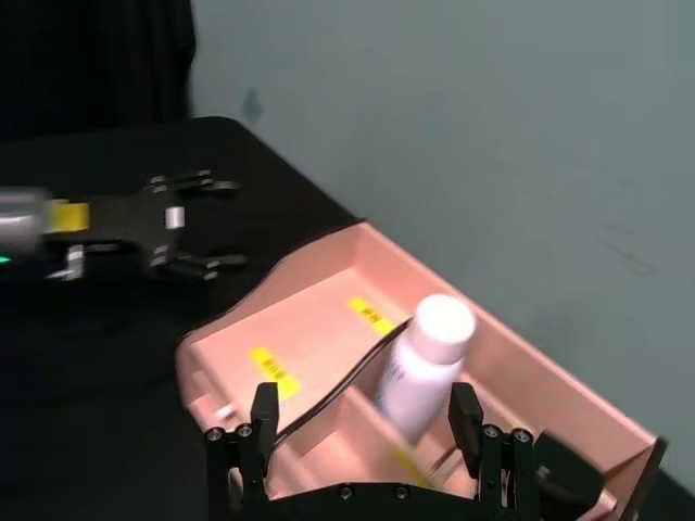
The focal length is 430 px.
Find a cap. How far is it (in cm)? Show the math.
Position in the image: (440, 330)
Endpoints: (427, 359), (454, 299)
Span in the image = √((454 - 427)² + (359 - 299)²) = 66 px
Real span ≈ 3.9 cm
Depth = focal length · real span / span in the image = 430 · 3.9 / 66 = 25.4 cm
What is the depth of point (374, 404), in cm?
31.0
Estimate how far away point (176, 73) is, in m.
0.91
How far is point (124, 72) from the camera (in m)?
0.86
